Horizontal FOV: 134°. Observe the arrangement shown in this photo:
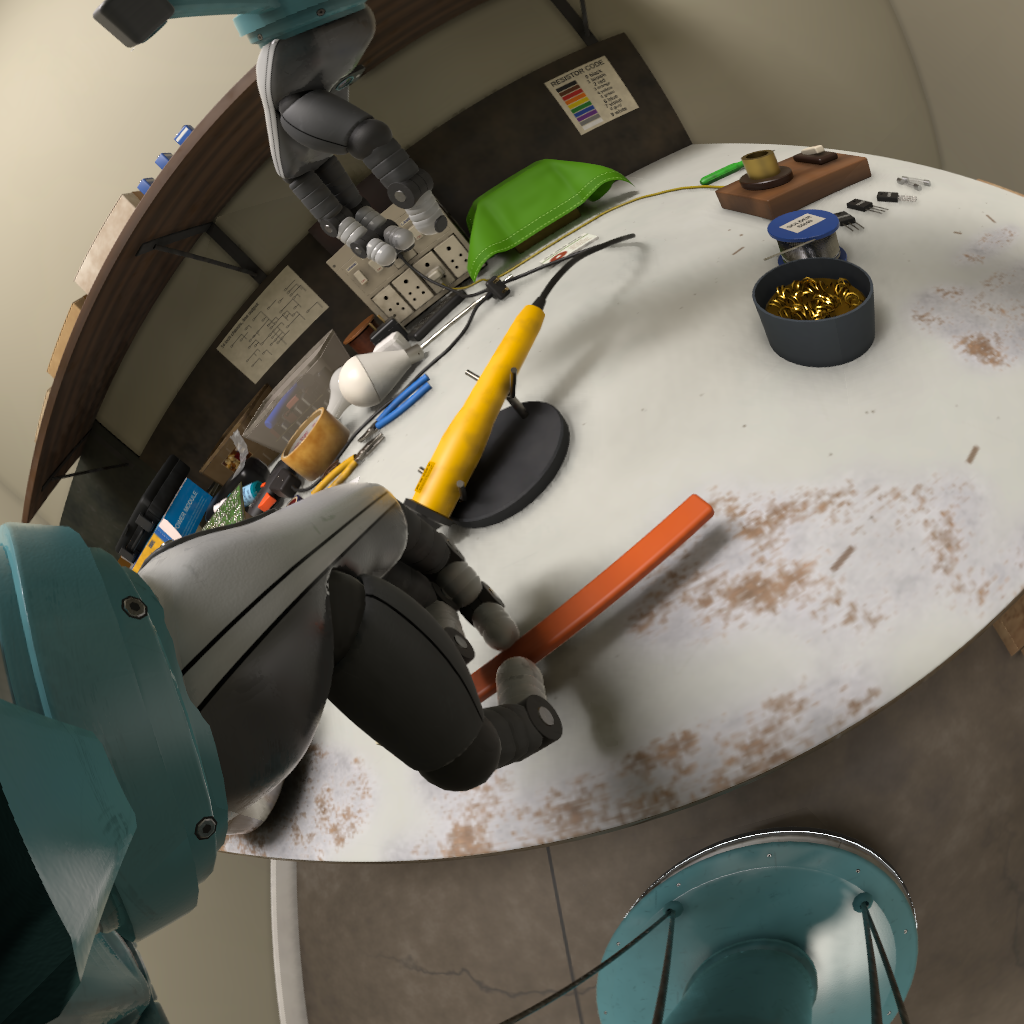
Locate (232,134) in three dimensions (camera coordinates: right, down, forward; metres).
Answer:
(-0.365, -0.493, 0.331)

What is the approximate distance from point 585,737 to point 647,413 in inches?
6.76

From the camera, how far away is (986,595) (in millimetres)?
82

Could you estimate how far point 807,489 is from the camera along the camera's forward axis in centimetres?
15.1

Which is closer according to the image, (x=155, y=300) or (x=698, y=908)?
(x=698, y=908)

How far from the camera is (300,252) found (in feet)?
2.08

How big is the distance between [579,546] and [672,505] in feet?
0.16

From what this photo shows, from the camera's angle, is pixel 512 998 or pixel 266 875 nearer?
pixel 512 998

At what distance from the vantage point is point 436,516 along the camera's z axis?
24.7 cm

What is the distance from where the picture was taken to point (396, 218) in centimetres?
56.2

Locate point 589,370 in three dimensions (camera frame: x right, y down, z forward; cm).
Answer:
(5.5, -10.0, 29.3)

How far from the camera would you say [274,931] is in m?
0.80

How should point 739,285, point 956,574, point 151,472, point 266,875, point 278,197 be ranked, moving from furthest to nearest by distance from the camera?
point 266,875, point 151,472, point 278,197, point 739,285, point 956,574

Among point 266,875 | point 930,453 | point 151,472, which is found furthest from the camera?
point 266,875

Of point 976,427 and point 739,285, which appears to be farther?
point 739,285

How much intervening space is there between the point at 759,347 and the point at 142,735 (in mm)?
280

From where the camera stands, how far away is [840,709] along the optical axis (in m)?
0.10

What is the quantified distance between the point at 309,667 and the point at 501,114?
83.5 centimetres

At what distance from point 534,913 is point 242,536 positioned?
1054mm

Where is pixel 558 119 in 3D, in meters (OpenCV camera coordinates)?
(0.080, -0.678, 0.535)

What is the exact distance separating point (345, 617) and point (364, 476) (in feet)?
1.20

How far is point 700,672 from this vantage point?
140mm

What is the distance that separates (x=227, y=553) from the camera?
0.202 feet
